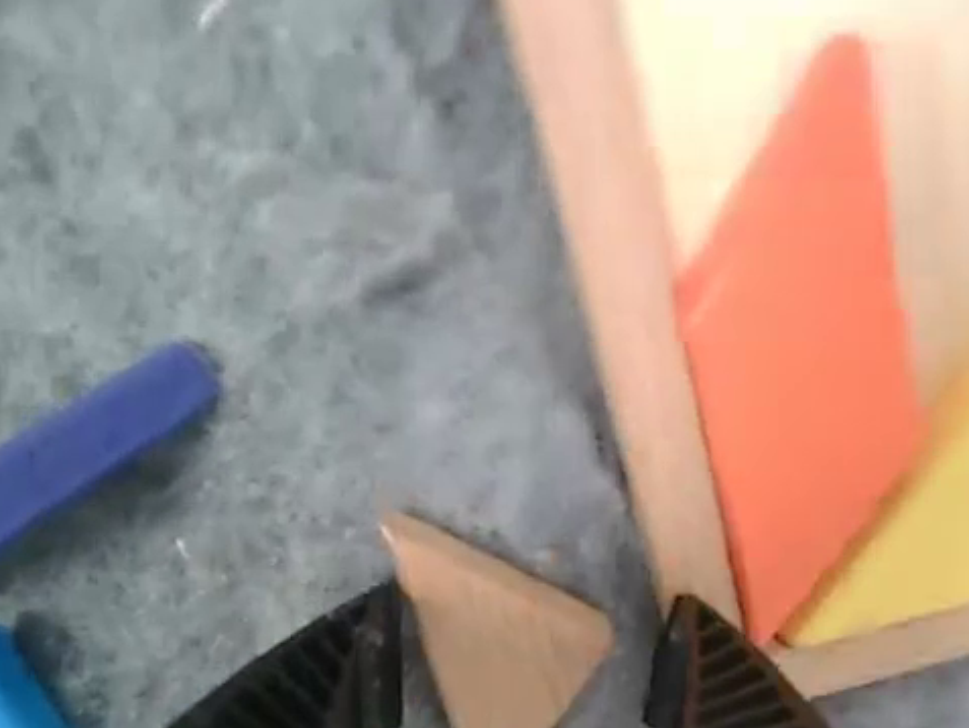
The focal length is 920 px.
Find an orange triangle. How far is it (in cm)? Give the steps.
Position in the image: (797, 421)
Edges: (687, 354), (904, 321)
Apparent size = sqrt((904 - 687)^2 + (354 - 321)^2) = 219 px
Real size: about 2.7 cm
Distance from the camera = focal length * real size / apparent size = 920 * 2.7 / 219 = 11.3 cm
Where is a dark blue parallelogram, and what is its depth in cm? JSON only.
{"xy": [5, 491], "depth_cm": 9.6}
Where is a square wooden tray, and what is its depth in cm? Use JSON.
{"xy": [608, 287], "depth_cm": 10.6}
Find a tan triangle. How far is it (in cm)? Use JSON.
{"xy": [504, 651], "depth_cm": 12.0}
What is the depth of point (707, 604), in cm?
12.0
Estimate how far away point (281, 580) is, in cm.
12.5
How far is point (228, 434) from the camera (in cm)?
11.7
